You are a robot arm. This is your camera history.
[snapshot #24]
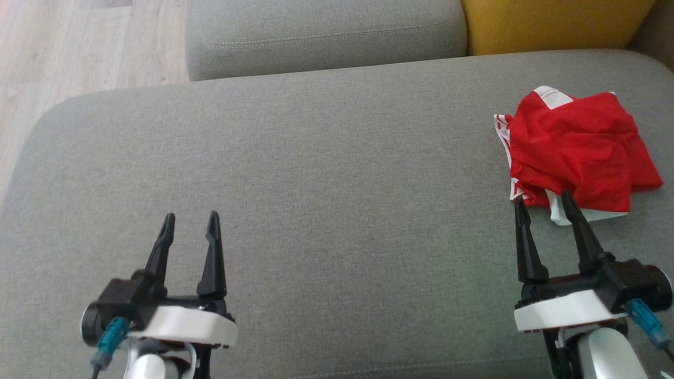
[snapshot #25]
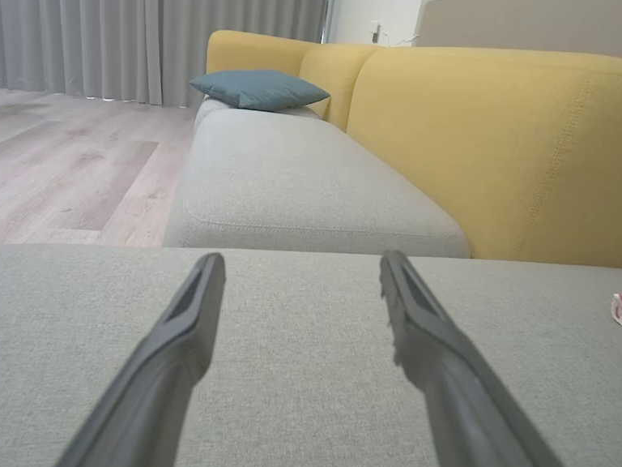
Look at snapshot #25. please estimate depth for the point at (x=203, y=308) 3 inches.
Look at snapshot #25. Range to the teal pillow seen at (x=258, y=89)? 65 inches.
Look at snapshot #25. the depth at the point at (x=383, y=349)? 13 inches.
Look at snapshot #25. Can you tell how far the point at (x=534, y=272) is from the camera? 21 inches.
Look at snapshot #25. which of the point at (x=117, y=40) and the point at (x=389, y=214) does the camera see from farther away The point at (x=117, y=40).
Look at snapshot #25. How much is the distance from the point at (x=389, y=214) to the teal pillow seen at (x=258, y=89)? 45 inches.
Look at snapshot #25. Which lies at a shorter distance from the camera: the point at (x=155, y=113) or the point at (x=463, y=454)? The point at (x=463, y=454).
